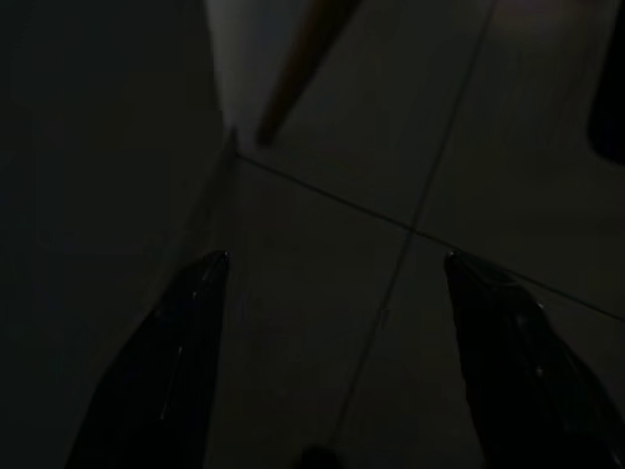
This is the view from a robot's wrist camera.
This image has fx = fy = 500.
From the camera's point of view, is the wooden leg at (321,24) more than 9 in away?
Yes
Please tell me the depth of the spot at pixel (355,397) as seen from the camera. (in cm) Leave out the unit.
70.8
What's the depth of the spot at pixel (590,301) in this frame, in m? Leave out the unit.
0.805
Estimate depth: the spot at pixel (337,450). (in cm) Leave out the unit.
68.9
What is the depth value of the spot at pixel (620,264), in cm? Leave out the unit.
82.2
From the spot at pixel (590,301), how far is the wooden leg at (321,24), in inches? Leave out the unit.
24.5
